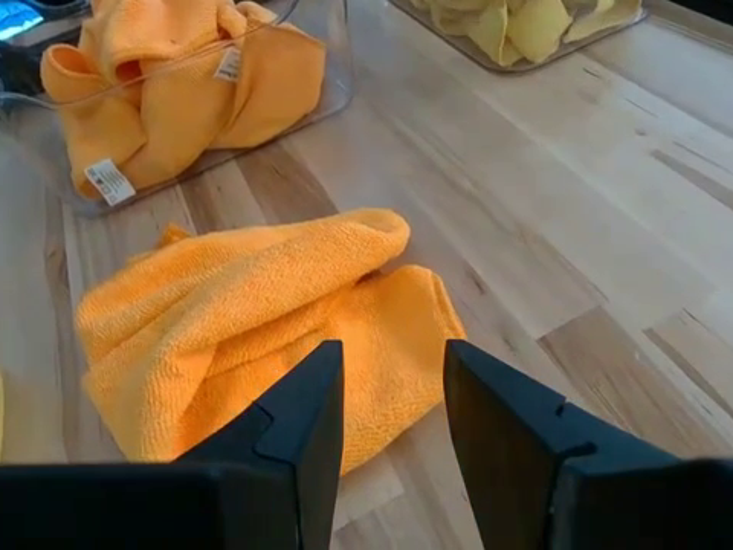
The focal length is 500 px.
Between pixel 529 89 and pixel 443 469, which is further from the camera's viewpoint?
pixel 529 89

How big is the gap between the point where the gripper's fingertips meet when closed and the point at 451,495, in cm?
12.3

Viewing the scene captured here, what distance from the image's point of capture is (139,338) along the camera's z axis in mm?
234

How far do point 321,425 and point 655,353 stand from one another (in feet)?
0.689

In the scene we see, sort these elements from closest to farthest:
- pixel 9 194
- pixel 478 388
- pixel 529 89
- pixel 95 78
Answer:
1. pixel 478 388
2. pixel 95 78
3. pixel 529 89
4. pixel 9 194

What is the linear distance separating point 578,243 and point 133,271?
0.782ft

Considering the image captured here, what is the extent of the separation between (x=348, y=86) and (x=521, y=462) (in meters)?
0.380

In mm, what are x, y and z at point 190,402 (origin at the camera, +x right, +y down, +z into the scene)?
(-75, 54, 209)

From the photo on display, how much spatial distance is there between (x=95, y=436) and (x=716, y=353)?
30.0 centimetres

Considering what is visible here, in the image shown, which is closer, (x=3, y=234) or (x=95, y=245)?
(x=95, y=245)

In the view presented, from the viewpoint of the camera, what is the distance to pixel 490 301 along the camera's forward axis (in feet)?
0.850

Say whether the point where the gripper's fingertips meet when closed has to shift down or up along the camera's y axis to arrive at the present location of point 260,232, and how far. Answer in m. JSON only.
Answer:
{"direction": "up", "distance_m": 0.042}

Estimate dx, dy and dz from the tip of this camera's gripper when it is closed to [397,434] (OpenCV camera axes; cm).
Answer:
(0.5, 5.0, 10.4)

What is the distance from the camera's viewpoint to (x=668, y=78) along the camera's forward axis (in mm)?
343

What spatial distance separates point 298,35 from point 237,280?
0.194 m

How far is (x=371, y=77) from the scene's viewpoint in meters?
0.407

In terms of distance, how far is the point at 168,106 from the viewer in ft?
1.060

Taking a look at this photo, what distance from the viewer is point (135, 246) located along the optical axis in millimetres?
330

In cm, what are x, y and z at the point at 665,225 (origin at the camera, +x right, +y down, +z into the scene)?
(16.1, -2.7, 27.0)

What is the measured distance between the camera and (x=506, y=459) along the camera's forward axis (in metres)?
0.074

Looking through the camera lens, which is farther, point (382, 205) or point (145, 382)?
point (382, 205)

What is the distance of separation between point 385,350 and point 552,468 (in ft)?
0.575

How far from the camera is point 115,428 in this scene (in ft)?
0.710

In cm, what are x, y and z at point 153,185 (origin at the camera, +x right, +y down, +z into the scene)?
(-15.7, -6.6, 36.2)

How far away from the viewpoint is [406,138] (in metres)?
0.352

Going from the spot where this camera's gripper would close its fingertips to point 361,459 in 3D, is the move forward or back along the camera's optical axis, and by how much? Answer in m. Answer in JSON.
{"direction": "forward", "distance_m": 0.100}

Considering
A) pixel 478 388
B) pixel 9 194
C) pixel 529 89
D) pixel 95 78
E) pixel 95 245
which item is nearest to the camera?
pixel 478 388
